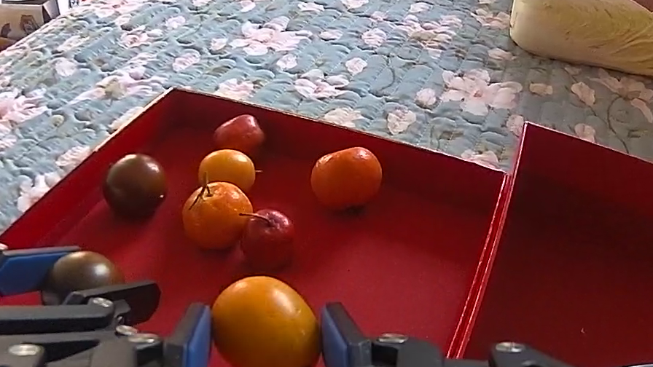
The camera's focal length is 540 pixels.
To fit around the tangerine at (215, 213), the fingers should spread 3.6 centimetres.
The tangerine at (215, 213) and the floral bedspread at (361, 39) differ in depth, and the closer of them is the tangerine.
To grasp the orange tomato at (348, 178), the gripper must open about 4.1 centimetres.
